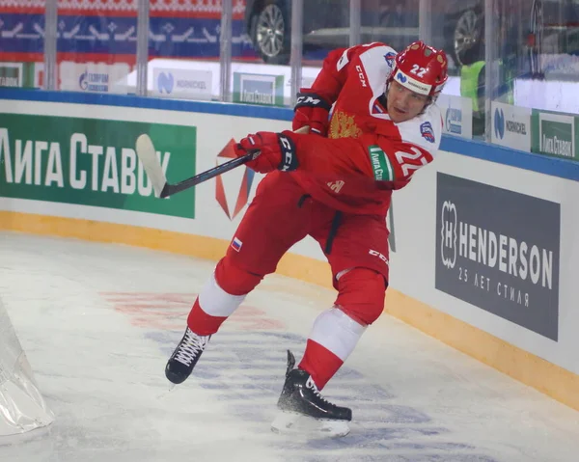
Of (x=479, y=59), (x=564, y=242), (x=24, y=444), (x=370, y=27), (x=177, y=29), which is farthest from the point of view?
(x=177, y=29)

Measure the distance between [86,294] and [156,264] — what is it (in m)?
1.97

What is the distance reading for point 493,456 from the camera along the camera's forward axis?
27.2 ft

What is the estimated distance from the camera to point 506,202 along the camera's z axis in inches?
416

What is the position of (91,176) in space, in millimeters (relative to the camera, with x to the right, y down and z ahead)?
(-1362, -371, 17266)

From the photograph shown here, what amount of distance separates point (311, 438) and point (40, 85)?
31.8ft

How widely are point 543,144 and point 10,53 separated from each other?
335 inches

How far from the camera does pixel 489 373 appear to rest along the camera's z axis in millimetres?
10594

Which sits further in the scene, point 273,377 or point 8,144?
point 8,144

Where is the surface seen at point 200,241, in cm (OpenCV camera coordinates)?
(-57, 7, 1614)

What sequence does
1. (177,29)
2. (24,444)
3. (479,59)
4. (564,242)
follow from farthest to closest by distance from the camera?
(177,29), (479,59), (564,242), (24,444)

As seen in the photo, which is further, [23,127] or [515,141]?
[23,127]

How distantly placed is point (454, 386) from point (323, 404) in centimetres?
181

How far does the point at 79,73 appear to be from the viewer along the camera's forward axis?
1767cm

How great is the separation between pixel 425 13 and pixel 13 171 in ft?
18.2

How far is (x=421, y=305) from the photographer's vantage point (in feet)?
40.0

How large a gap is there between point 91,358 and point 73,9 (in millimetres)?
7508

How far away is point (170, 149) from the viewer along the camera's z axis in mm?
16391

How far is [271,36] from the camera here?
15773 mm

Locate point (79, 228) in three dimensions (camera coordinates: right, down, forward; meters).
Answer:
(-1.45, -0.02, 17.34)

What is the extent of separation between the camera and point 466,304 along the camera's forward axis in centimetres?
1129

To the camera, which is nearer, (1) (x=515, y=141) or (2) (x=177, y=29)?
(1) (x=515, y=141)

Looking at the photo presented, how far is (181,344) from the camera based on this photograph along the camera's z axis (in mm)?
9211
